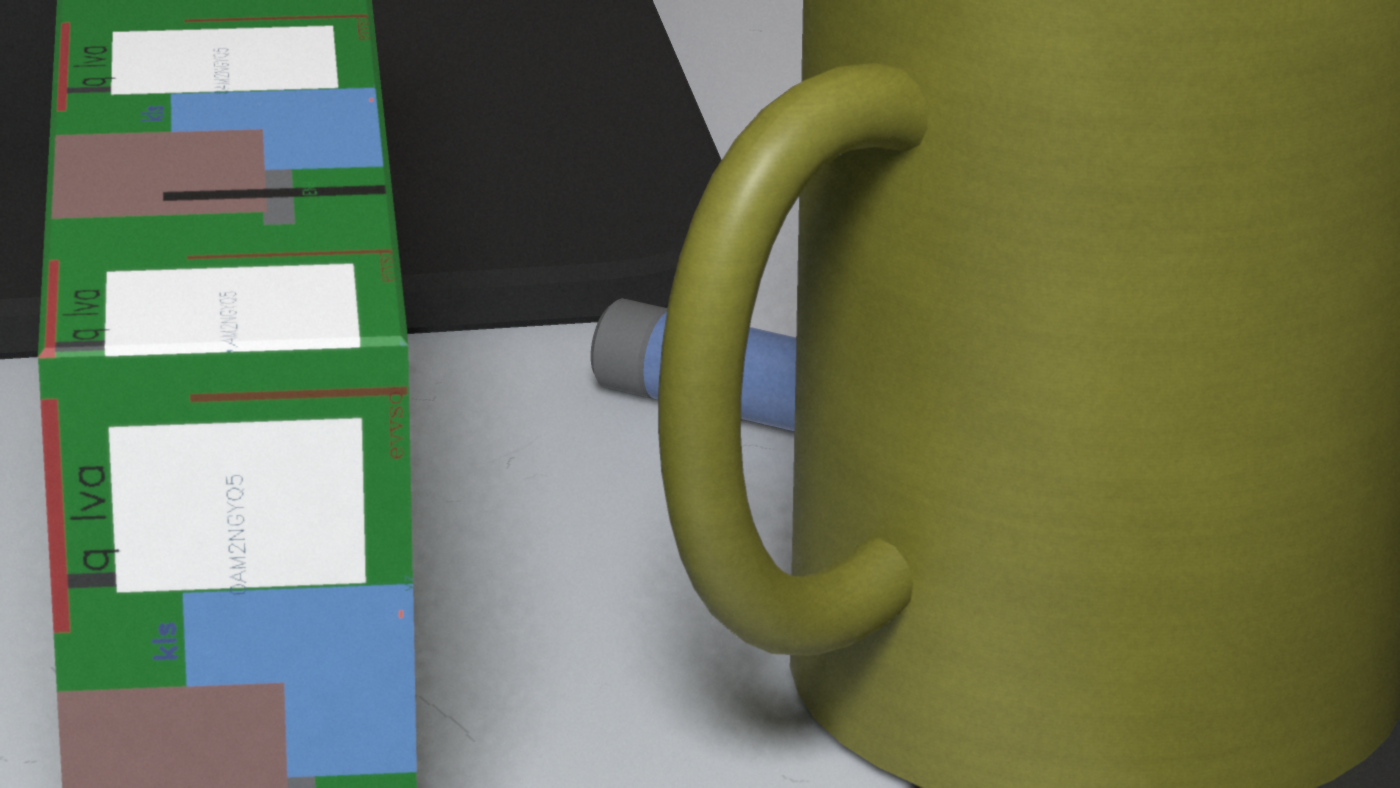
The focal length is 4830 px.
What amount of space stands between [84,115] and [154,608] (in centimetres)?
7.5

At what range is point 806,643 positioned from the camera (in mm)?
595

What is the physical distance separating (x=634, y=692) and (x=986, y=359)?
3.26 inches

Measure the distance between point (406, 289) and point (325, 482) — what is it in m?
0.196

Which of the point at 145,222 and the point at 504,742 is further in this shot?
the point at 504,742

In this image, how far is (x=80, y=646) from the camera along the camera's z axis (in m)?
0.546

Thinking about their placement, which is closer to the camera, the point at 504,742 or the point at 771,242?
the point at 771,242

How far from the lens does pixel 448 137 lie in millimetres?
783

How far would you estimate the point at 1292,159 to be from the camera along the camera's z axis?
1.877ft

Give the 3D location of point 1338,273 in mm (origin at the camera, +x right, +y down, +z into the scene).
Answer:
(77, -15, 583)

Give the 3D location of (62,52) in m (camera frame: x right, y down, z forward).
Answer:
(-0.080, -0.043, 0.608)

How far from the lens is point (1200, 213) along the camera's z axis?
572 mm

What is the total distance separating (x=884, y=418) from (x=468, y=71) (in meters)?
0.226

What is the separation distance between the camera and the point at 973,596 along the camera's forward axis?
1.967ft

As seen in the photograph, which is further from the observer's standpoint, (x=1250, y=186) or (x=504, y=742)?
(x=504, y=742)

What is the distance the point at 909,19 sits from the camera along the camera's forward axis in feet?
1.883

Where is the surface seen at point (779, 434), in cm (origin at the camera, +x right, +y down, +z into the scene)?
(1.2, 0.6, 71.0)

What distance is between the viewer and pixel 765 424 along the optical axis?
71.0 centimetres

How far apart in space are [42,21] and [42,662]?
0.497ft

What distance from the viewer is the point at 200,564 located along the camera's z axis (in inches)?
21.38
